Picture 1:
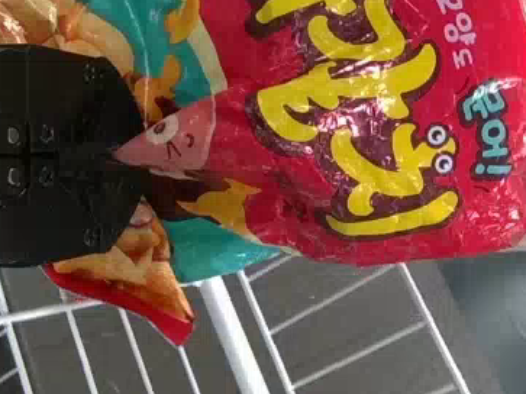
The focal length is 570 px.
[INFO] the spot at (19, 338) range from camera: 0.41 m
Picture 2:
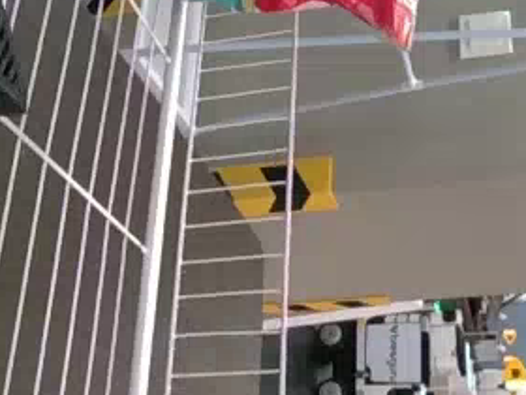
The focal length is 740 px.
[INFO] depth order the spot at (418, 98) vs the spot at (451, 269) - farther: the spot at (451, 269)
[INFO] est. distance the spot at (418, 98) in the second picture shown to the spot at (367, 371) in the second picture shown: 2.91 m
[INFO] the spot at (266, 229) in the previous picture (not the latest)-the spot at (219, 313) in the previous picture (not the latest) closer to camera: the spot at (266, 229) in the previous picture (not the latest)
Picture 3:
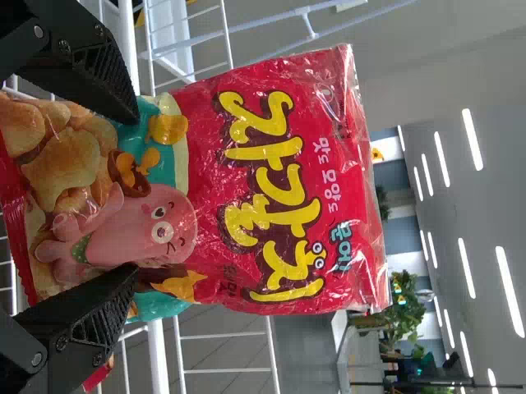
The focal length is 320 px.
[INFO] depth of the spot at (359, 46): 1.23 m
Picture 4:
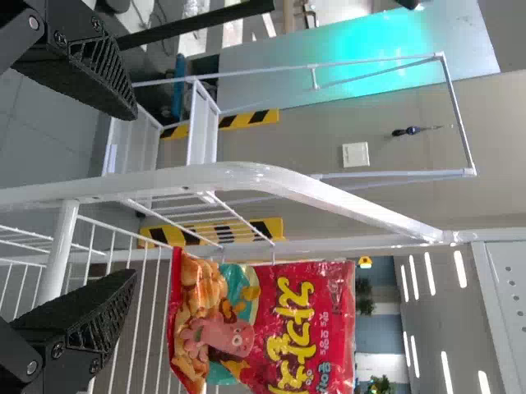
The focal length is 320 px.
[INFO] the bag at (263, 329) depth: 0.34 m
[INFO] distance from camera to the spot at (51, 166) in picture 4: 1.29 m
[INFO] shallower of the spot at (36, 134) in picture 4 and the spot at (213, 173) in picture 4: the spot at (213, 173) in picture 4
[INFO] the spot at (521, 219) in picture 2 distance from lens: 1.75 m
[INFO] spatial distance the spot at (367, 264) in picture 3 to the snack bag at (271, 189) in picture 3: 0.07 m
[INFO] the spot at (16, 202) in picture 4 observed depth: 0.24 m
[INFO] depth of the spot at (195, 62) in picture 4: 2.13 m
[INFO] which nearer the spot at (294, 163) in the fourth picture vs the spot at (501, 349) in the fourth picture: the spot at (501, 349) in the fourth picture
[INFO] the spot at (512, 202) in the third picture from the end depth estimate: 1.68 m
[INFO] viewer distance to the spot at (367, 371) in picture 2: 4.33 m
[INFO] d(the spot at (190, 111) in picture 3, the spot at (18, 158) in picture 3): 0.09 m
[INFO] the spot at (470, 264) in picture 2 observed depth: 2.00 m
